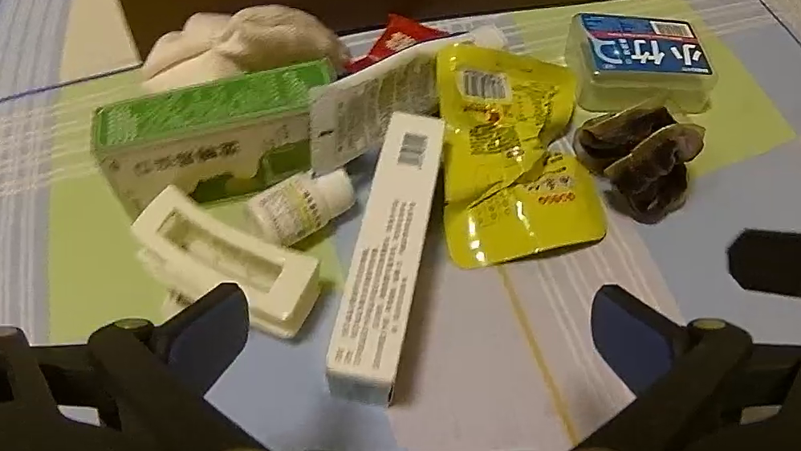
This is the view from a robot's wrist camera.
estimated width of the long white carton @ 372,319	1.0 inches
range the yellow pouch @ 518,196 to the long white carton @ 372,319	4.0 inches
